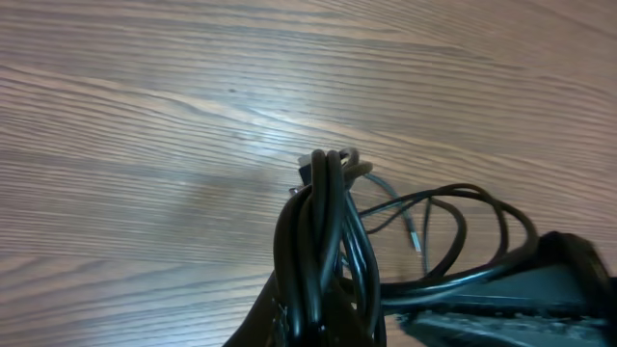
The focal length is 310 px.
(1) i need the depth for point (x=114, y=89)
Solution: ~284 mm.
(2) Can you tell me whether point (x=97, y=323) or point (x=584, y=74) is closer to the camera?
Solution: Point (x=97, y=323).
(3) distance camera point (x=67, y=53)
Solution: ~273 mm.
(4) the depth at point (x=126, y=106)?
Solution: ~288 mm.
(5) Work out how far point (x=500, y=249) is from the camera's viewpoint.
Solution: ~387 mm.
(6) Give me the depth of point (x=136, y=99).
Solution: ~290 mm.
